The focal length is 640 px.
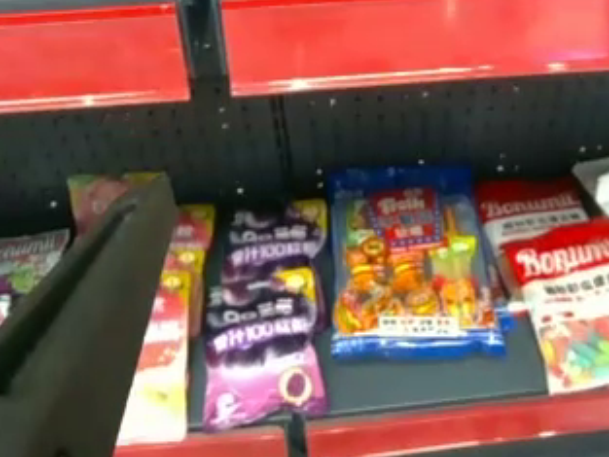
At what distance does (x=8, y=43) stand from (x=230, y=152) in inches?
16.98

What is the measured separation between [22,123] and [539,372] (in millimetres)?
563

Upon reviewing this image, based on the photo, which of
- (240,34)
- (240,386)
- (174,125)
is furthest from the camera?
(174,125)

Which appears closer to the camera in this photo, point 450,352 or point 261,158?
point 450,352

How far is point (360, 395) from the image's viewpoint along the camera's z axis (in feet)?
1.884

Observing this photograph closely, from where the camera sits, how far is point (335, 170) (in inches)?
28.39

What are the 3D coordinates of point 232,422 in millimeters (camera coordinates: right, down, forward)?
(-62, 168, 562)

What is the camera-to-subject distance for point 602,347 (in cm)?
57.2

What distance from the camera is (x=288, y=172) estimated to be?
72.5cm

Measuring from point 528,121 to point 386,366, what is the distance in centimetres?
31.5

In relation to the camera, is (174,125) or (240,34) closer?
(240,34)

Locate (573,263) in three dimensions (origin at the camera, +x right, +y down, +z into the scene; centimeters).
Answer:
(25.9, 3.5, 60.2)

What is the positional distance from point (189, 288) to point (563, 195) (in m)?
0.413

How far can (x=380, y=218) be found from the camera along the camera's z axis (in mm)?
664

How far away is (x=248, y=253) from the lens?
26.82 inches

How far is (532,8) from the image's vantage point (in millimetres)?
265

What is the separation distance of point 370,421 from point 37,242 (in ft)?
1.363

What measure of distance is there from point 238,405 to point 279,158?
0.274m

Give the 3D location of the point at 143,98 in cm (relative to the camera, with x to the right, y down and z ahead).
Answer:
(-6.9, -5.6, 28.4)

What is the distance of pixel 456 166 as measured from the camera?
0.722 metres

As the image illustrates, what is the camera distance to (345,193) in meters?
0.692

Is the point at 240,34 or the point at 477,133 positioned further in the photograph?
the point at 477,133

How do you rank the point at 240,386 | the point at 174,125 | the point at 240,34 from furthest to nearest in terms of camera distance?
the point at 174,125
the point at 240,386
the point at 240,34
